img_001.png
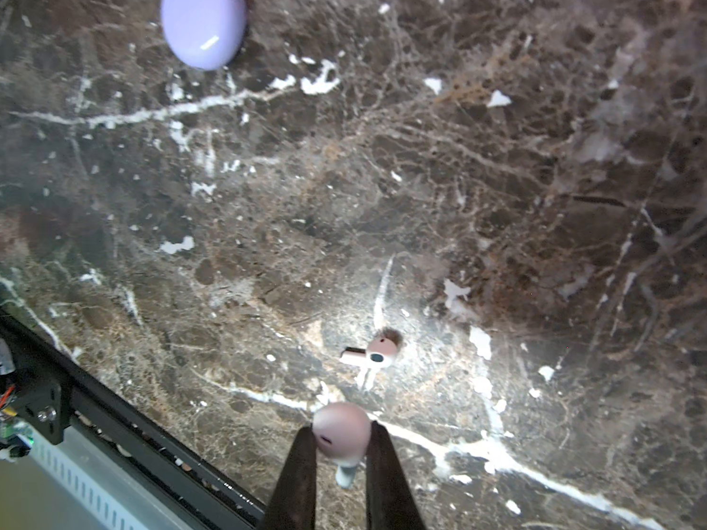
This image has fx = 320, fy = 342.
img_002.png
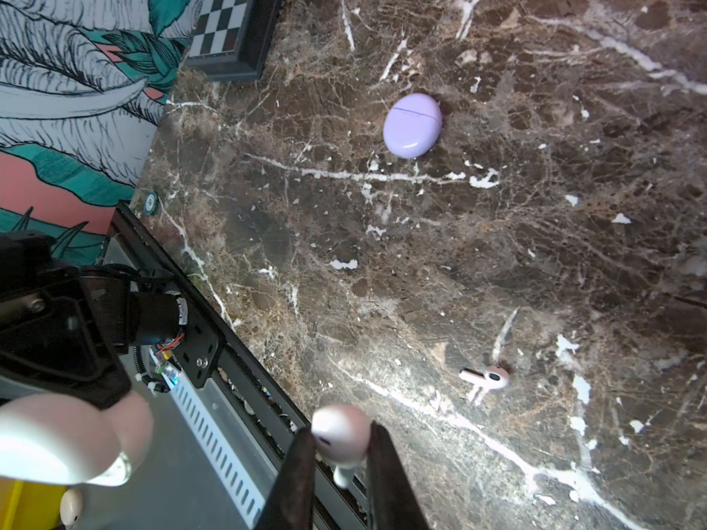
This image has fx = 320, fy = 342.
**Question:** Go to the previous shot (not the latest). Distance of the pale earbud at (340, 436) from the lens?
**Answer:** about 0.084 meters

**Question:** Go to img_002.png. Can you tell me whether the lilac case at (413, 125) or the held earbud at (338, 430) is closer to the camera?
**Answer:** the held earbud

